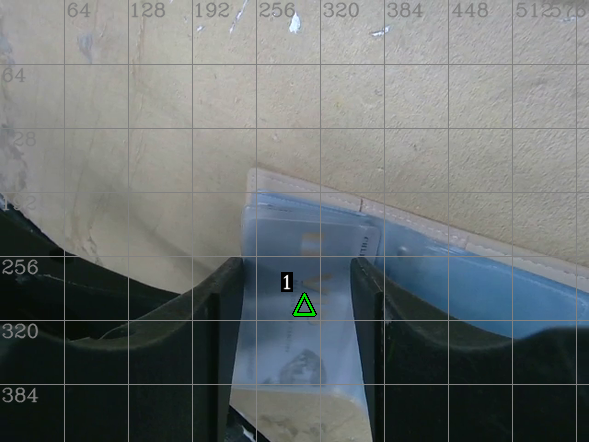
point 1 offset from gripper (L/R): Right by 0.3 cm
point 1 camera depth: 15.8 cm
